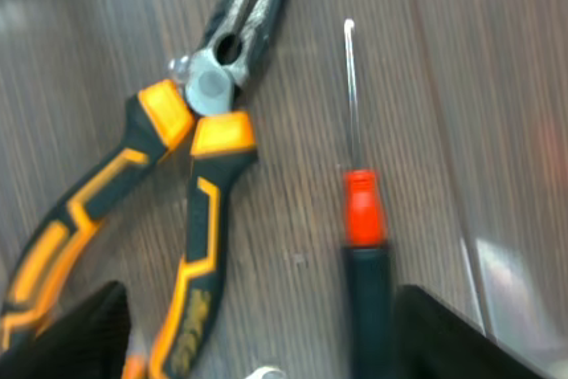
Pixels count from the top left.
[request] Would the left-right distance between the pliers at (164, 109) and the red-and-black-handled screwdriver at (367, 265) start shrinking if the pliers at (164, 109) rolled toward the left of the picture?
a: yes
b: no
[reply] b
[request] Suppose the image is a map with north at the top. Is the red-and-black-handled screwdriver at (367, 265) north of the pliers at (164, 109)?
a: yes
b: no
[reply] b
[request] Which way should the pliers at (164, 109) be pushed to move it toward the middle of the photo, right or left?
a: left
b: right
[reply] b
